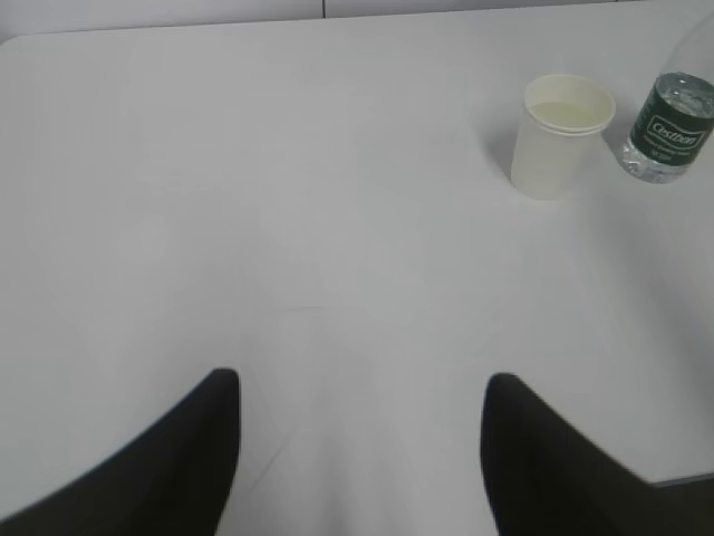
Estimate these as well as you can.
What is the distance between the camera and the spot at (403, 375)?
38 cm
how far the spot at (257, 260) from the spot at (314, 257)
5 cm
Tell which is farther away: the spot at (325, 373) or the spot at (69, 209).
the spot at (69, 209)
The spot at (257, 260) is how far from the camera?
44 cm
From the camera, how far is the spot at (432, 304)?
41 cm
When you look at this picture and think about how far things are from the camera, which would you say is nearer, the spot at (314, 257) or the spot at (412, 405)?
the spot at (412, 405)
